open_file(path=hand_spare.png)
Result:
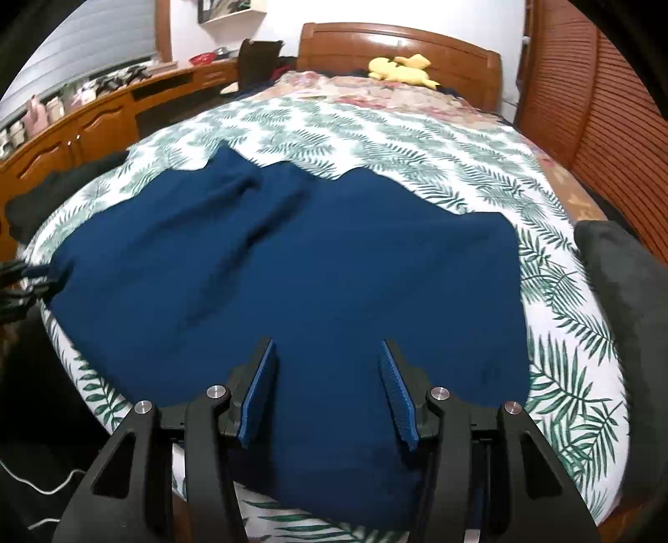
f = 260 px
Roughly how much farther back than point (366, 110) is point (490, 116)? Depth difference is 307 millimeters.
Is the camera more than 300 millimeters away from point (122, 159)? yes
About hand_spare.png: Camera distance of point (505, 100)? The camera is 1231 millimeters from point (505, 100).
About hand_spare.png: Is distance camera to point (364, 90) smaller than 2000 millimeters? yes
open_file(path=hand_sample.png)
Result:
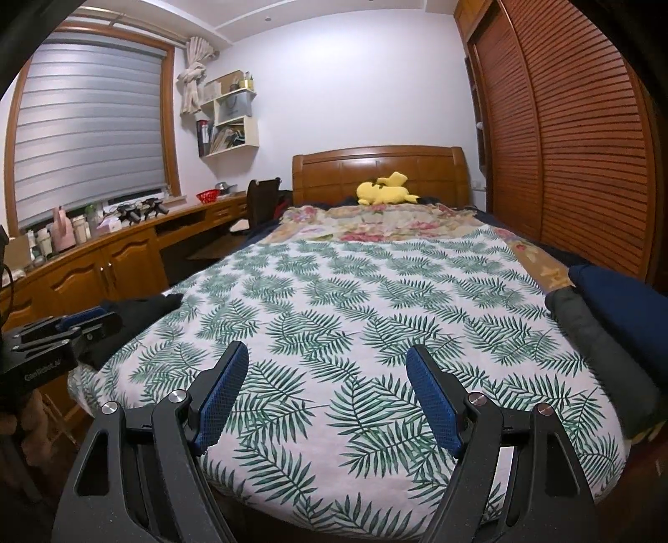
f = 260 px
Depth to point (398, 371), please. Point (398, 371) sits about 374 millimeters away.
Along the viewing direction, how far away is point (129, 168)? Point (129, 168) sits about 1358 millimeters away.
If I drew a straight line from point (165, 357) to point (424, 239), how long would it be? That's roughly 1035 millimeters.
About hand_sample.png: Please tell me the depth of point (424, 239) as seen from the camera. Around 1057 millimeters.
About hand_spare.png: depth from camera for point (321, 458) Somewhere near 106 millimeters.
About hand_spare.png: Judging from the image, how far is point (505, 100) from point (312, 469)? Best guess: 2279 millimeters.
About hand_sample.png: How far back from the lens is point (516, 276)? It's roughly 604 millimeters from the lens.
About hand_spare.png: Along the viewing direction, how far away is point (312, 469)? Around 102 millimeters.
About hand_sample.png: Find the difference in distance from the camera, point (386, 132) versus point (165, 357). That's about 1470 millimeters.
